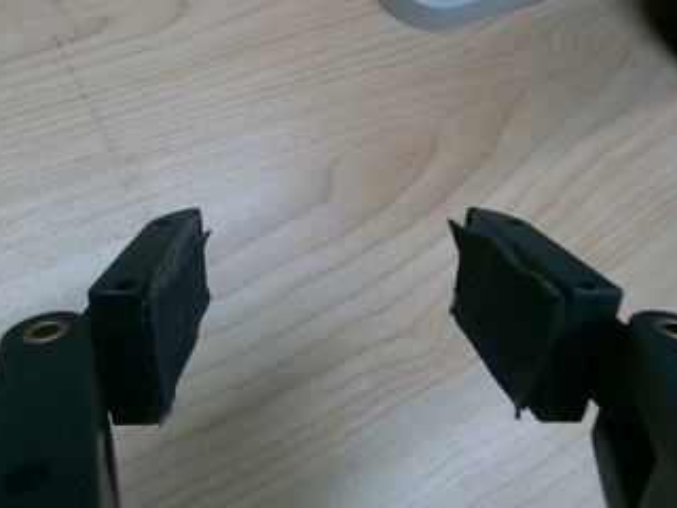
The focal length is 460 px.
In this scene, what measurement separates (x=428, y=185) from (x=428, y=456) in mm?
95

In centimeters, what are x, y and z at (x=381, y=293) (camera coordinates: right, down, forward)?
(1.4, 1.3, 15.2)

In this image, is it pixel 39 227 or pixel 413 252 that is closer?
pixel 39 227

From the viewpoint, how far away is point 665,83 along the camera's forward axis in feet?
0.814

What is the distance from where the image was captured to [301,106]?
17.8 centimetres

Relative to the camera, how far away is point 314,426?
12.8cm

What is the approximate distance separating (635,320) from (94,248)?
0.133 metres

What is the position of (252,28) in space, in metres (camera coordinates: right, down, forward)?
(-0.036, -0.095, 0.190)

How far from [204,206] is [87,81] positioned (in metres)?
0.066

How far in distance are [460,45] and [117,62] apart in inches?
6.02

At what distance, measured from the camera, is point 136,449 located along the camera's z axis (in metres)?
0.113

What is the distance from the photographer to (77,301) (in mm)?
124

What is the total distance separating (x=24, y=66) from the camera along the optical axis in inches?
6.02

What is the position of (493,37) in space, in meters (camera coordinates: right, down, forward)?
(0.076, -0.106, 0.230)

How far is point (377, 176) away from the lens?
0.173 m

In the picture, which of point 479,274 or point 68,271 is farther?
point 68,271

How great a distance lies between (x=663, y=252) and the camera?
19.4cm

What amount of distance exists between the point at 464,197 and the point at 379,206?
3.6 cm

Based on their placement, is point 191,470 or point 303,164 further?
point 303,164

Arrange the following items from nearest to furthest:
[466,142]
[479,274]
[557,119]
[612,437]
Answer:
[612,437] < [479,274] < [466,142] < [557,119]

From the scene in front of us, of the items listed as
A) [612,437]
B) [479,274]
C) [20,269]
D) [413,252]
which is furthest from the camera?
[413,252]

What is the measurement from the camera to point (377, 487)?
0.411 ft
